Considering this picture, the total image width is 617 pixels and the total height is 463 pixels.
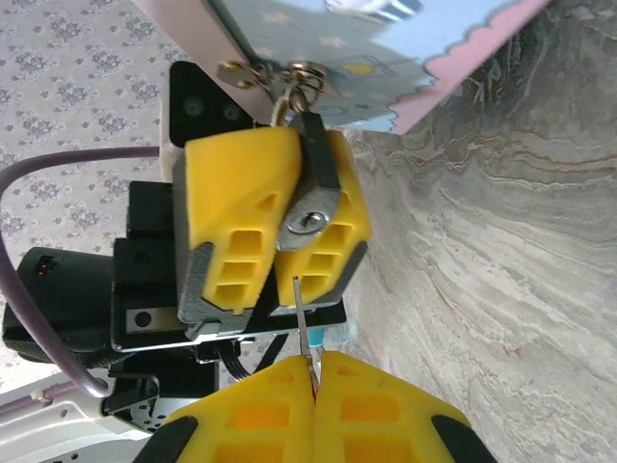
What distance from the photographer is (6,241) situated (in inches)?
25.71

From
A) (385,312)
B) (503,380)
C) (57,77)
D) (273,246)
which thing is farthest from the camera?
(57,77)

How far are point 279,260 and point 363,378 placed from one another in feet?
0.192

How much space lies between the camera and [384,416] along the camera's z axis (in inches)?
2.77

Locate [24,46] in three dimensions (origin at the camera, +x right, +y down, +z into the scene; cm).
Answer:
(-50.4, -32.5, 65.9)

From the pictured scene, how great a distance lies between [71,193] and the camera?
2.220ft

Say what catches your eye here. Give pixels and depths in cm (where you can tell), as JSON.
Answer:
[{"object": "small black blocky padlock", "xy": [322, 159], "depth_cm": 9.5}, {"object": "thin silver metal key", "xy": [303, 323]}, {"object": "small metal ring", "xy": [301, 79]}]

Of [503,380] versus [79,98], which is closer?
[503,380]

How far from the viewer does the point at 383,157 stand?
0.291m

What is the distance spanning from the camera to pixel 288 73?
0.111 meters

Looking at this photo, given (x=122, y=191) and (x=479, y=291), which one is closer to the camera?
(x=479, y=291)

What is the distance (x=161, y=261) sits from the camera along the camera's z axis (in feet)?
0.475

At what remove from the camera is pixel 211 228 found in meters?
0.095

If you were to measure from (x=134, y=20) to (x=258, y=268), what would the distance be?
0.759 meters

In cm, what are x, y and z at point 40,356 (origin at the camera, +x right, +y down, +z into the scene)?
(-12.9, 6.0, 17.8)

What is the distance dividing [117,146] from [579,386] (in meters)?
0.751

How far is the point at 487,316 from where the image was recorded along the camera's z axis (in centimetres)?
17.3

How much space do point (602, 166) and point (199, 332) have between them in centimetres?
13.8
